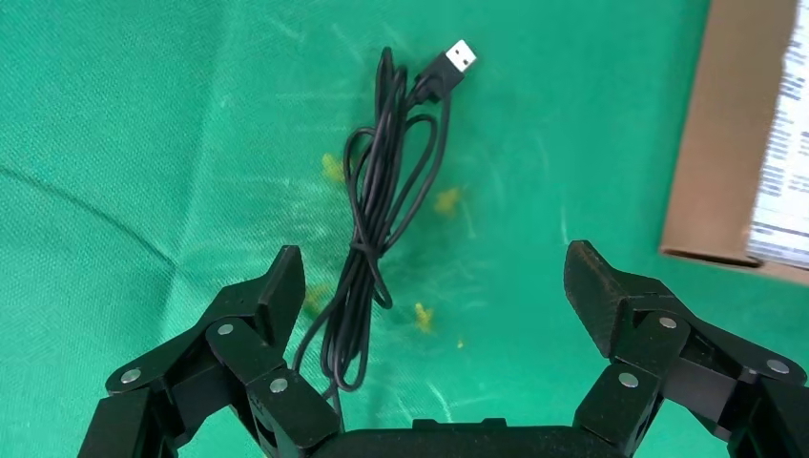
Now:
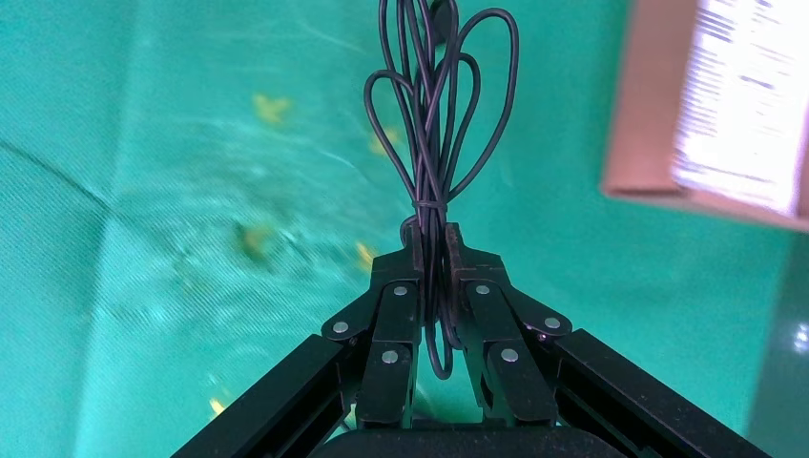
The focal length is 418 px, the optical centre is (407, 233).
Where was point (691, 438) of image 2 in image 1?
on the gripper
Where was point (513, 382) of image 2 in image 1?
on the gripper
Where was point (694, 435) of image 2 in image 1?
on the gripper
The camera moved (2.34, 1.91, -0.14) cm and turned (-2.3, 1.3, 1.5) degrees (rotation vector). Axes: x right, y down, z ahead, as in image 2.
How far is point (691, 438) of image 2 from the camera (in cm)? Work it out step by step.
Same point in image 1: it moves with the camera, so can't triangulate
Estimated depth ≈ 7.0 cm
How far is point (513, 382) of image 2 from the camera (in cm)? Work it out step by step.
Same point in image 1: it moves with the camera, so can't triangulate
Estimated depth ≈ 8.2 cm
